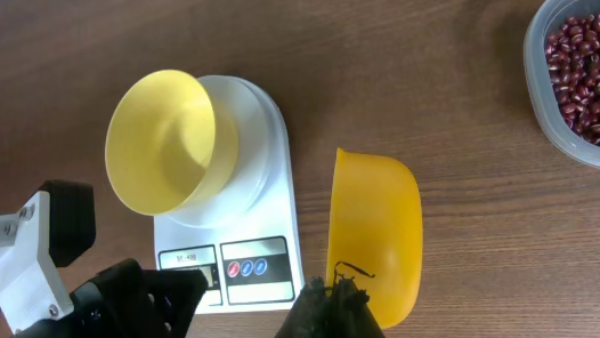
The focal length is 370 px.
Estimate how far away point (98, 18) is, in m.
0.483
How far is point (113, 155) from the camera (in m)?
0.320
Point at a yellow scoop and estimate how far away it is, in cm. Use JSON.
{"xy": [376, 230], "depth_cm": 10.9}
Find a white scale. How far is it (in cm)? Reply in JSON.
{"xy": [227, 236], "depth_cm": 33.4}
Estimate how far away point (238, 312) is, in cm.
33.1
